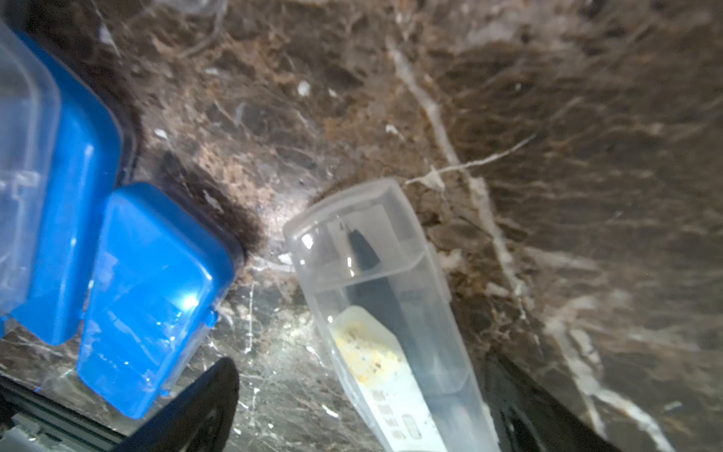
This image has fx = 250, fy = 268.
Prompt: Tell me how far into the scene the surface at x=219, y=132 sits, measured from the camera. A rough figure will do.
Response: approximately 9 centimetres

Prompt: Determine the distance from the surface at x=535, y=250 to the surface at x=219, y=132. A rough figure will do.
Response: approximately 11 centimetres

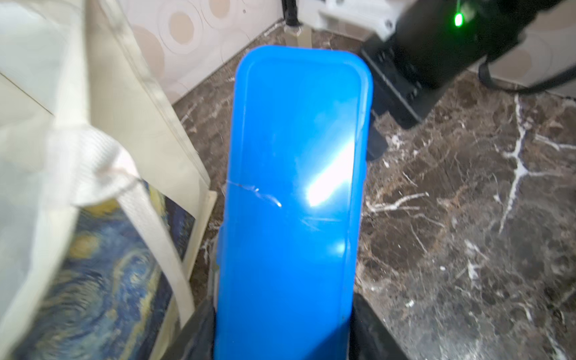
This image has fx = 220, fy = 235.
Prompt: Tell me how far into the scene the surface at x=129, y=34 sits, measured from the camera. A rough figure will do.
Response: approximately 16 centimetres

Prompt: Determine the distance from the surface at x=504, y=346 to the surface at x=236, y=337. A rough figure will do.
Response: approximately 30 centimetres

